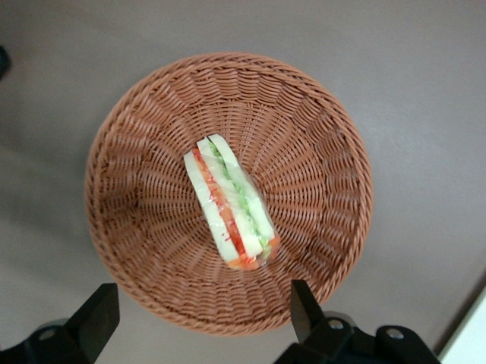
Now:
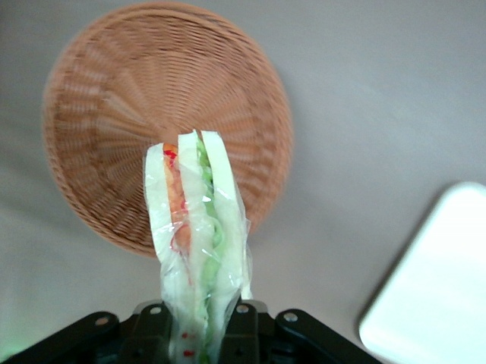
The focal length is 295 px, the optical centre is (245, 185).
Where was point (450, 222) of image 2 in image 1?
out of view
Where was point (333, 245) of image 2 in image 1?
[395, 305]
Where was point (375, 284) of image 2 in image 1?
[437, 345]
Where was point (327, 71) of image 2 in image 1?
[398, 128]
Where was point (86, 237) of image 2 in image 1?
hidden
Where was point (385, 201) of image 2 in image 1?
[450, 260]
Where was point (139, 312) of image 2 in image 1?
on the gripper
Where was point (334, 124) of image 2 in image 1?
[402, 182]
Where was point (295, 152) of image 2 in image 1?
hidden
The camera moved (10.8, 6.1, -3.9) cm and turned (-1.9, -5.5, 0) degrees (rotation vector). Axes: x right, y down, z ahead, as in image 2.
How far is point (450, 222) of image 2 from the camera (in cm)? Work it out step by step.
In image 1: out of view, so can't triangulate
Depth by eye ≈ 37.4 cm
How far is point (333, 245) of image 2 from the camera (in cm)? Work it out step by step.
In image 1: (395, 305)
Lens distortion: small
With the camera's turn undone = (395, 305) rotated by (1.9, 5.5, 0) degrees = (430, 300)
Disparity in x = 430 − 333 = 97 px
Pixels from centre = 430 − 245 = 185 px
Depth = (focal length × move right − pixels from centre × move ahead) ÷ disparity = (295 × 10.8 − 185 × (-3.9)) ÷ 97 = (3186 − (-721.5)) ÷ 97 = 3907.5 ÷ 97 = 40.3 cm
